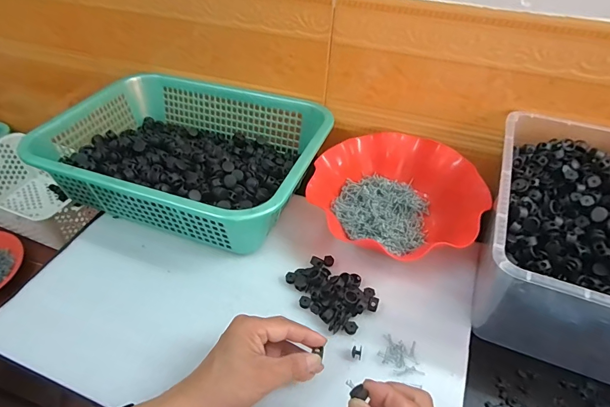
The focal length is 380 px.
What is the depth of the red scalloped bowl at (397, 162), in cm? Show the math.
Edges: (305, 196), (491, 196)
Real size ≈ 25.8 cm
Size in the image = 491 - 305 = 186 px
Depth = focal length * real size / size in the image = 380 * 25.8 / 186 = 52.7 cm
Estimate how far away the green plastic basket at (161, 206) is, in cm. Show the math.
Edges: (26, 134), (280, 211)
Real size ≈ 40.4 cm
Size in the image = sqrt((280 - 26)^2 + (211 - 134)^2) = 265 px
Depth = focal length * real size / size in the image = 380 * 40.4 / 265 = 57.9 cm
